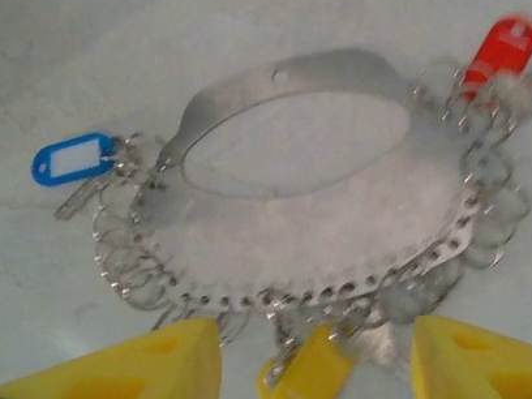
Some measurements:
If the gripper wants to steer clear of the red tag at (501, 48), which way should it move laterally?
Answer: left
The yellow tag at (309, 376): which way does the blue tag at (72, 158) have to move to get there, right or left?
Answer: right
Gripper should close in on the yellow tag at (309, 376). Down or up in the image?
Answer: down
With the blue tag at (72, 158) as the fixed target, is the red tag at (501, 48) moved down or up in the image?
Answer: down
